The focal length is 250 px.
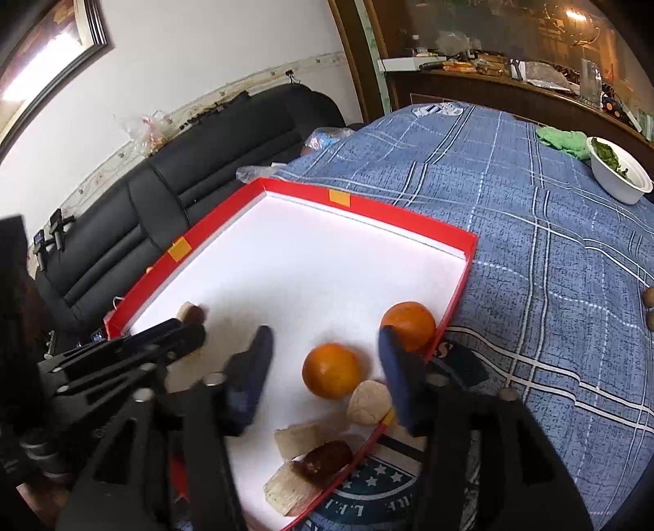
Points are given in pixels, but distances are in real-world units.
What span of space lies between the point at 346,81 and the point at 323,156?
4.231 ft

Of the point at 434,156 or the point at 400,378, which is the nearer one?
the point at 400,378

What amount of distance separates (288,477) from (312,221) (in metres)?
0.22

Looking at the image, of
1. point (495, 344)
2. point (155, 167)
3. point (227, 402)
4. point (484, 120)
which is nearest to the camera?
point (227, 402)

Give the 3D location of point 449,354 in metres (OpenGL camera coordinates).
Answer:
(0.077, -0.053, -0.136)

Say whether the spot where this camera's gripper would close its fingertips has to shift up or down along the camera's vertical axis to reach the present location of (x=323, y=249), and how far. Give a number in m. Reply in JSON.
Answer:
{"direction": "up", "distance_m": 0.054}

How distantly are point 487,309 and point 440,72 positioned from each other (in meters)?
0.90

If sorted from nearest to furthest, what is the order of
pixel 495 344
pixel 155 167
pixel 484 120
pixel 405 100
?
pixel 495 344 → pixel 484 120 → pixel 155 167 → pixel 405 100

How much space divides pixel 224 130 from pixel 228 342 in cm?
103.2

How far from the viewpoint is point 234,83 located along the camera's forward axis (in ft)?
3.08

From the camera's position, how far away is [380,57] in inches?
31.60

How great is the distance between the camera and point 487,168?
0.864 ft

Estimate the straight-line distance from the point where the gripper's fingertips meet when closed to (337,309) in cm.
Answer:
5.1

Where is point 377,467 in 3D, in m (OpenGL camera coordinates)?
(0.029, -0.108, -0.103)

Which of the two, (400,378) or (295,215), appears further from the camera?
(295,215)

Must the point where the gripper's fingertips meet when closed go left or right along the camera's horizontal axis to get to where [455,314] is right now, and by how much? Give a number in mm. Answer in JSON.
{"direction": "right", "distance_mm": 88}

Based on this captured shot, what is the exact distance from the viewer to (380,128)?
40.5cm

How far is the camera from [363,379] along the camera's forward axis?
13.9 cm

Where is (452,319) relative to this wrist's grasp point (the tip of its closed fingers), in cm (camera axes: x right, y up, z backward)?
(8.5, 0.3, -2.1)

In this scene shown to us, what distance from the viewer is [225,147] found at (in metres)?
0.92

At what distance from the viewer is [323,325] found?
0.17 metres

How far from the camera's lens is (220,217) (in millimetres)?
272

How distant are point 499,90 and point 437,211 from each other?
2.271 feet

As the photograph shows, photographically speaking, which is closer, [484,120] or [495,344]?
[495,344]

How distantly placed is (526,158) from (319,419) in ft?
1.41

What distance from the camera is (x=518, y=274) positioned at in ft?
0.50

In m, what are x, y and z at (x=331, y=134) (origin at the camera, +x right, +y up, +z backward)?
(0.028, 0.502, -0.839)
